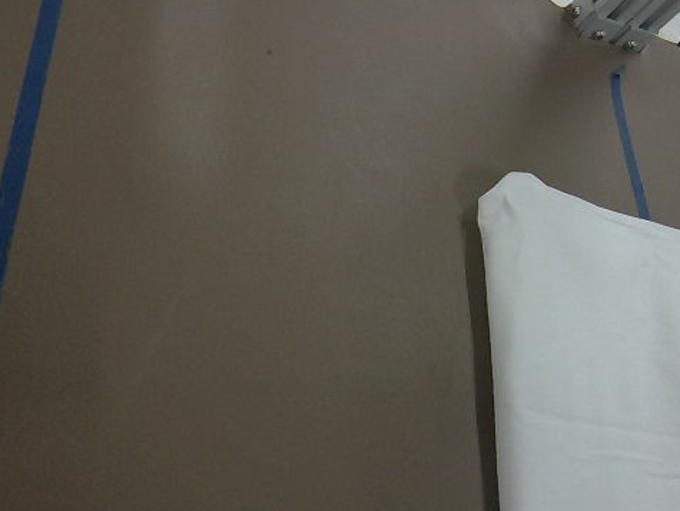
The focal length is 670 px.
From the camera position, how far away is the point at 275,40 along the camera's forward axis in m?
0.410

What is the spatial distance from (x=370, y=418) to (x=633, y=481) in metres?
0.160

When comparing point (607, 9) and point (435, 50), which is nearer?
point (435, 50)

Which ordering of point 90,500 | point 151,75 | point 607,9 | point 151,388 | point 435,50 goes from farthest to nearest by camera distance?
point 607,9 > point 435,50 > point 151,75 > point 151,388 > point 90,500

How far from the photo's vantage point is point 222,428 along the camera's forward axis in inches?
12.04

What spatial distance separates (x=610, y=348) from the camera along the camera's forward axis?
40.4 cm

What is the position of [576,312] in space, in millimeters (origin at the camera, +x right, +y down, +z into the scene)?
(146, 35, 406)

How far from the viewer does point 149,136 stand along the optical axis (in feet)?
1.156

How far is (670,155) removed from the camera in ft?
1.652

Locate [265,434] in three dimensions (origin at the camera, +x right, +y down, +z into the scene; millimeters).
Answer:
(-34, 83, 312)

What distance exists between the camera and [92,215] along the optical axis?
32.4 centimetres

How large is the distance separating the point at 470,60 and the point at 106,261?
28.7 cm

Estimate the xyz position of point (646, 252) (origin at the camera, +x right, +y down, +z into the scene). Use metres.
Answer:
(0.210, -0.002, 0.450)

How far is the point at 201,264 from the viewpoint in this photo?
33.4 cm

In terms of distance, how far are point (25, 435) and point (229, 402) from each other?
0.085m

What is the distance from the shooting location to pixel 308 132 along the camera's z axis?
1.281ft

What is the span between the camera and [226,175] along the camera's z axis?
1.179ft

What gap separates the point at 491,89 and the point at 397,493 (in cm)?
28.1

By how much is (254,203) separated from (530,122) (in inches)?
8.59

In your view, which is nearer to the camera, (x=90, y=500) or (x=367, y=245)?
(x=90, y=500)

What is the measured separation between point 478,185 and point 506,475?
17.7cm

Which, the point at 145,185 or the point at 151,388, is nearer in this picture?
the point at 151,388

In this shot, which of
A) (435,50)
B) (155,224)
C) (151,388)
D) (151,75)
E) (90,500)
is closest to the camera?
(90,500)
